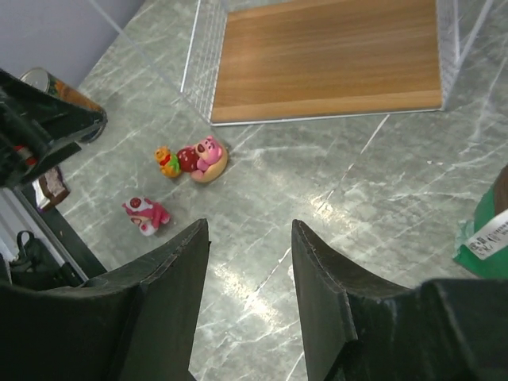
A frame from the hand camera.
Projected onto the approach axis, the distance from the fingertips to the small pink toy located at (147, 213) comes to 15 centimetres.
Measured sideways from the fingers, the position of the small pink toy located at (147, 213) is 14 centimetres to the left.
